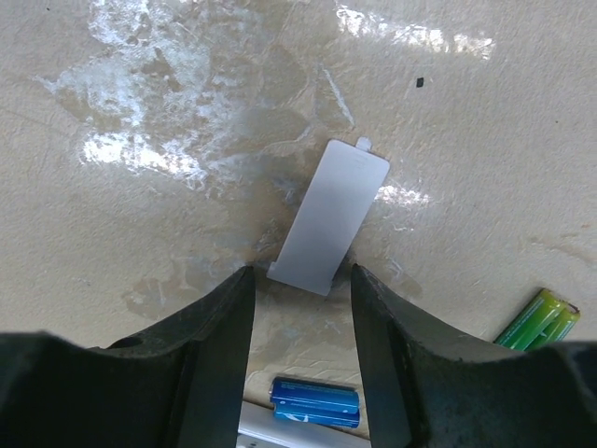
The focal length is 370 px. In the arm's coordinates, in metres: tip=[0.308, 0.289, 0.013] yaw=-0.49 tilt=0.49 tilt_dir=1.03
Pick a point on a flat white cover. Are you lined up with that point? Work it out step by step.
Flat white cover: at (334, 213)
Going straight down, the gripper lands at: (302, 271)
Error right in the image ≈ 0.012 m
Error up in the image ≈ 0.026 m
Image right, in the arm's axes = (cos(yaw), sin(yaw)) = (cos(-0.49), sin(-0.49)) = (0.882, -0.471)
Image up, in the arm's axes = (-sin(yaw), cos(yaw)) = (0.471, 0.882)
Move = error right × image right + error up × image up = 0.012 × (0.882, -0.471) + 0.026 × (0.471, 0.882) = (0.023, 0.017) m
New position = tip + move = (0.308, 0.289) + (0.023, 0.017) = (0.331, 0.306) m
Length of the move = √(0.023² + 0.017²) = 0.029 m
Lined up (within 0.02 m)? 0.029 ≥ 0.02, so no
